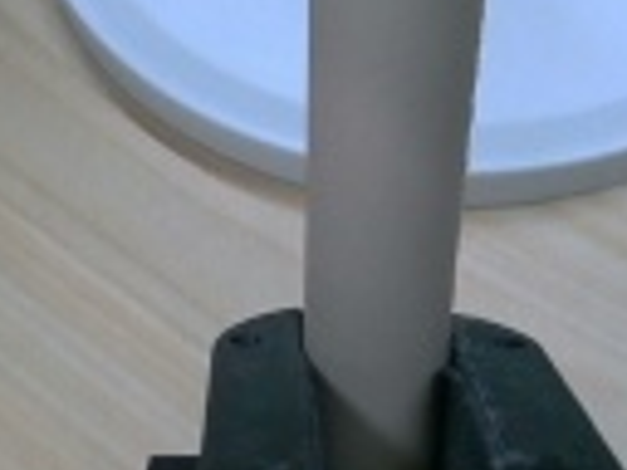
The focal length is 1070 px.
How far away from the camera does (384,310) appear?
0.079 metres

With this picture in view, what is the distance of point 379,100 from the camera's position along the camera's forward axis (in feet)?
0.244

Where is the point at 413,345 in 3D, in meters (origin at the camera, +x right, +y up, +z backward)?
(0.007, -0.008, -0.080)

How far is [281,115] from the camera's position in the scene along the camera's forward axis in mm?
229

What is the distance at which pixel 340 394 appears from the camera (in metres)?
0.083

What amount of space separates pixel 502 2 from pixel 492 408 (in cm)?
17.6

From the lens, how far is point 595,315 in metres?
0.215

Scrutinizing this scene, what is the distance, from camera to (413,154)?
0.075m

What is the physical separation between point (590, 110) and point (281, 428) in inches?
6.46

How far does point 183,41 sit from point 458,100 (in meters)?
0.172

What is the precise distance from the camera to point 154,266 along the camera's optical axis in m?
0.226

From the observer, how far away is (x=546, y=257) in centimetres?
22.1

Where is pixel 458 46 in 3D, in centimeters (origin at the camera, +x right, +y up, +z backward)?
(1.0, 1.3, -7.4)

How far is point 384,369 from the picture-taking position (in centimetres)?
8.1

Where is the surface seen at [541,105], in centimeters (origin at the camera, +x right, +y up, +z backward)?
(4.7, 2.6, -22.5)
